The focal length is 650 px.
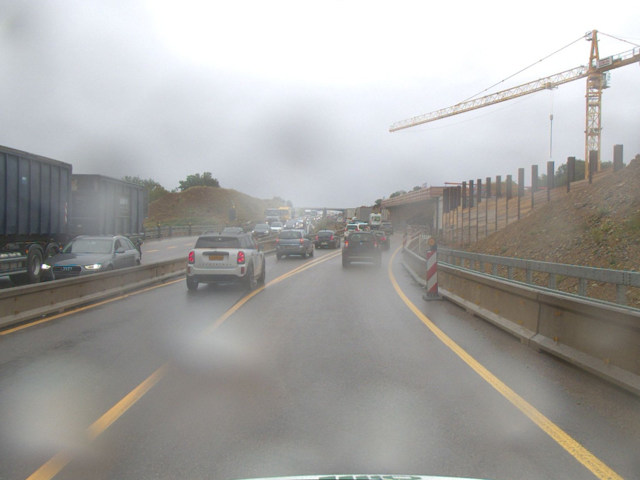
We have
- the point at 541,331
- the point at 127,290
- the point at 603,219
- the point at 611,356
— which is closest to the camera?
the point at 611,356

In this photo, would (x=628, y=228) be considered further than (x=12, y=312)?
Yes

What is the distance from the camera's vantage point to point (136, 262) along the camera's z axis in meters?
20.1

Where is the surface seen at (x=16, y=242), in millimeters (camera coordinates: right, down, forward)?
(-8200, 58, 17687)

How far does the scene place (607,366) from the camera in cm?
708

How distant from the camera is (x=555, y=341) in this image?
28.5 ft

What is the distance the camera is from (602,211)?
75.4ft

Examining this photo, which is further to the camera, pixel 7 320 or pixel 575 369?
pixel 7 320

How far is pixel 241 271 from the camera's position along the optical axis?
1725 cm

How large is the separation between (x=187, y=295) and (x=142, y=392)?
10783 mm

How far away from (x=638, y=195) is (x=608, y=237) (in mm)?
3145

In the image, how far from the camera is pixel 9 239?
20.0 m

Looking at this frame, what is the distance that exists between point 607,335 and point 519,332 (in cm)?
284

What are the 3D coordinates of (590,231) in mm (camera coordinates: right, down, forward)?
(9138, -280, 21603)

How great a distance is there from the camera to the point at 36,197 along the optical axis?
2026cm

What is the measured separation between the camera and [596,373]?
7456 millimetres

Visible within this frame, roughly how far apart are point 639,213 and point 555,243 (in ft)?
16.8

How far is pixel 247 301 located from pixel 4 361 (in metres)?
7.64

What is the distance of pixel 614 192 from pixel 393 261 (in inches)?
500

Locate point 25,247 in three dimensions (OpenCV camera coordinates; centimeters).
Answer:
(-878, 23, 1947)

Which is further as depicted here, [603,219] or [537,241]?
[537,241]

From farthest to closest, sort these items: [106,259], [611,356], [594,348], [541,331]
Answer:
[106,259] > [541,331] > [594,348] > [611,356]

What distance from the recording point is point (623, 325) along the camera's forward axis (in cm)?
694
